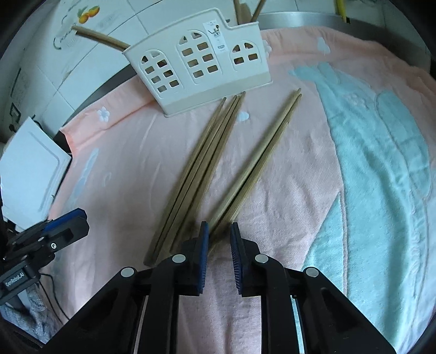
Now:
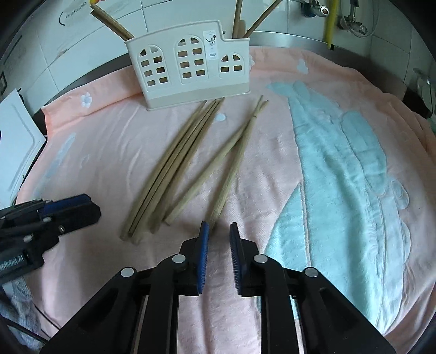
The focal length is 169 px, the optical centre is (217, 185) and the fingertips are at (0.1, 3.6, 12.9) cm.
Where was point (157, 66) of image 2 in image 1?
[163, 71]
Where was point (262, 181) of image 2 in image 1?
[295, 195]
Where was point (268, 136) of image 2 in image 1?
[299, 133]
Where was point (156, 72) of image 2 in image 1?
[164, 77]
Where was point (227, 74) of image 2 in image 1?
[242, 65]
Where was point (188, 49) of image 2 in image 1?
[192, 46]
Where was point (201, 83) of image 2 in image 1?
[216, 80]
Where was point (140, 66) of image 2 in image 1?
[145, 73]
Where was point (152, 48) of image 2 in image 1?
[153, 53]
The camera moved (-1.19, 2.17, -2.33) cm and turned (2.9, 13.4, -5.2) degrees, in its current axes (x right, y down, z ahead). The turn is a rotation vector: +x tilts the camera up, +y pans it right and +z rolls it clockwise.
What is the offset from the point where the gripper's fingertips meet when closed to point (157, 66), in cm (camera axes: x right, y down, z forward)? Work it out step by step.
In image 1: (163, 71)
Lens distortion: too large to triangulate
Depth: about 20.2 cm
Right of the camera: about -9.4 cm
Down from the camera: about -18.5 cm
From the fingertips = (right, down, depth) - fingertips = (-9.4, -18.5, 20.2) - (0.1, 3.6, 12.9) = (-9.5, -22.1, 7.3) cm
Would closing now pinch that exact spot? no
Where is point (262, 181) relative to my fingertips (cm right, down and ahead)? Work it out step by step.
In image 1: (295, 195)
Lens distortion: small
With the camera's turn undone = (295, 195) rotated by (-2.9, -13.4, 5.2) degrees = (250, 207)
Parallax in y = 207 - 181 = 26 px
Pixels from centre = 207 - 185 = 22 px
Depth = (focal length * move down - pixels from centre * move ahead) / parallax = (169 * 2.17 - 22 * (-2.33)) / 26 = (366.73 - (-51.26)) / 26 = 417.99 / 26 = 16.1 cm
Right of the camera = (x - centre x) * depth / focal length = (262 - 217) * 16.1 / 169 = 4.3 cm
Down from the camera = (y - centre y) * depth / focal length = (181 - 185) * 16.1 / 169 = -0.4 cm
From the fingertips = (right, down, depth) - fingertips = (4.3, -0.4, 16.1) - (0.1, 3.6, 12.9) = (4.2, -4.0, 3.2) cm
Would closing now pinch that exact spot? no
